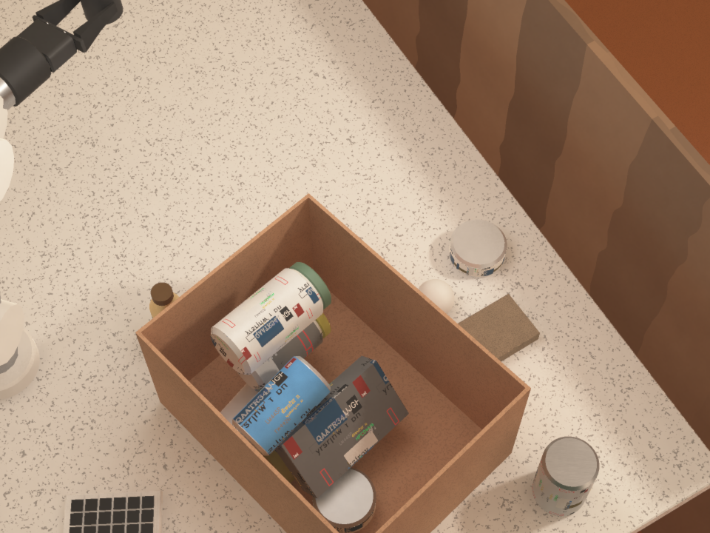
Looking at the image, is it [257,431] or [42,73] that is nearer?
[257,431]

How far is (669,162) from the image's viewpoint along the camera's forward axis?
5.393ft

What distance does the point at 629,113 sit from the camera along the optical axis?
1.682 metres

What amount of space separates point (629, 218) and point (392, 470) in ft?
1.740

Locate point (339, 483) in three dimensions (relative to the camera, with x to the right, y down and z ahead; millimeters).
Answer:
(-20, 290, 1613)

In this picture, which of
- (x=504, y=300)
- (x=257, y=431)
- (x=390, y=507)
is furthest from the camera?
(x=504, y=300)

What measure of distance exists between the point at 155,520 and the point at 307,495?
205mm

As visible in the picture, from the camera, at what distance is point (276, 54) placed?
2.027 meters

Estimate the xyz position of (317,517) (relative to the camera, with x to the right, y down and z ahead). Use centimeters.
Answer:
(-4.3, 29.2, 140.5)

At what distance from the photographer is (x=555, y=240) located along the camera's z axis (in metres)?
2.097

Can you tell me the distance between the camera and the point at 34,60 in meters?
1.658

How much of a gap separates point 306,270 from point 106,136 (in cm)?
55.0

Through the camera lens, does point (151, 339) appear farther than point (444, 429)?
No

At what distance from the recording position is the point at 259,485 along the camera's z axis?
5.085ft

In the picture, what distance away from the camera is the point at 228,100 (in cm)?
198.0

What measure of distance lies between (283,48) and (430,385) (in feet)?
2.168

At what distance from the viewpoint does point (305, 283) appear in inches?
61.21
